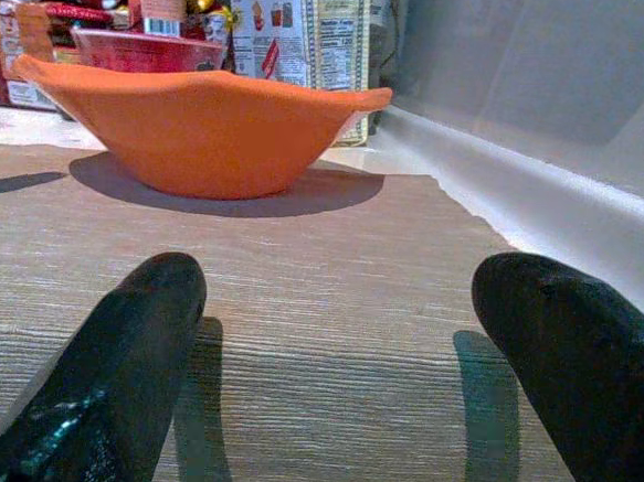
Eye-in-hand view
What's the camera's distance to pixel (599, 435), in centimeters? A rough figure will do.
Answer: 7 centimeters.
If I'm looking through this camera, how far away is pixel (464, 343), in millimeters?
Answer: 119 millimeters.
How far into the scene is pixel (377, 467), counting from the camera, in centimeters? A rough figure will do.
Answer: 12 centimeters.
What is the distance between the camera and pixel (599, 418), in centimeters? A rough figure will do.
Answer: 7 centimeters.
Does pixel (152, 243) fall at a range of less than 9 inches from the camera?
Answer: Yes.
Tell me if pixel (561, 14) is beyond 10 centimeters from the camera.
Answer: Yes.
